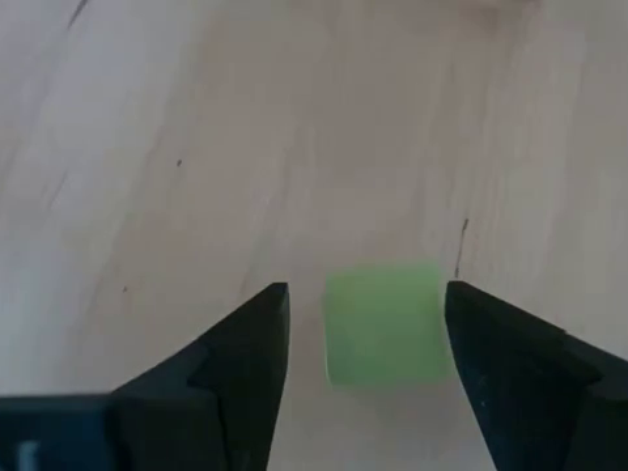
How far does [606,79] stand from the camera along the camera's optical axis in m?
0.148

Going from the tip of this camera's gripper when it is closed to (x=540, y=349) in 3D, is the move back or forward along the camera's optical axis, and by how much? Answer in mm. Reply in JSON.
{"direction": "back", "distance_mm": 39}

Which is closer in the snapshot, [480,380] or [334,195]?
[480,380]

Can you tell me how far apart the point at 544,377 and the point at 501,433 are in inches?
0.84

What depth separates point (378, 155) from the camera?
0.484ft

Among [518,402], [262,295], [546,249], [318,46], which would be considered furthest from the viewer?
[318,46]

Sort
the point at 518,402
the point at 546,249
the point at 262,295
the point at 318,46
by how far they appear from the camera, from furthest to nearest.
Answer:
1. the point at 318,46
2. the point at 546,249
3. the point at 262,295
4. the point at 518,402

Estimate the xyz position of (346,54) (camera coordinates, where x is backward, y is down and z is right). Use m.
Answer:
(-0.157, -0.067, 0.012)

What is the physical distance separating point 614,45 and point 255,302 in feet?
0.528

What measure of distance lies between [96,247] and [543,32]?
17.9 cm

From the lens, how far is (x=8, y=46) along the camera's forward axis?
6.61 inches

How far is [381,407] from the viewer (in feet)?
0.426

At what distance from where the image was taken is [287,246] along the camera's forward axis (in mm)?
143

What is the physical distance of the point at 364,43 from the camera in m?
0.158

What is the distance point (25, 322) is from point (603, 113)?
0.211 metres

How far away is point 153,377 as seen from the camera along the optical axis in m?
0.063

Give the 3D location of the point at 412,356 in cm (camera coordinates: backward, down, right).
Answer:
(-12.4, 3.6, 2.9)

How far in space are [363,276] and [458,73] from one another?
0.083 metres

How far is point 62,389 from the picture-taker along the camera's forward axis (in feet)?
0.454

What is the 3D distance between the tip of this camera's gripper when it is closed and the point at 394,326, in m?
0.021

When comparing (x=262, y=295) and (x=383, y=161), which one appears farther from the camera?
(x=383, y=161)

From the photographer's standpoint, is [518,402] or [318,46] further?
[318,46]

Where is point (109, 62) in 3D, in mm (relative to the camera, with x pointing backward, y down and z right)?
(-163, -66, -77)

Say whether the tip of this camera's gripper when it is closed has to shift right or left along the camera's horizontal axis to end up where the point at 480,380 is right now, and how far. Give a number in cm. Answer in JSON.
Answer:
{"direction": "right", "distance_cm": 2.0}

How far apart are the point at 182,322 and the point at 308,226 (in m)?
0.051

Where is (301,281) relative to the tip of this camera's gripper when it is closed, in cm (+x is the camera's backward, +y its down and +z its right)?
(-3.1, -0.3, -2.0)

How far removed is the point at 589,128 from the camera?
0.144m
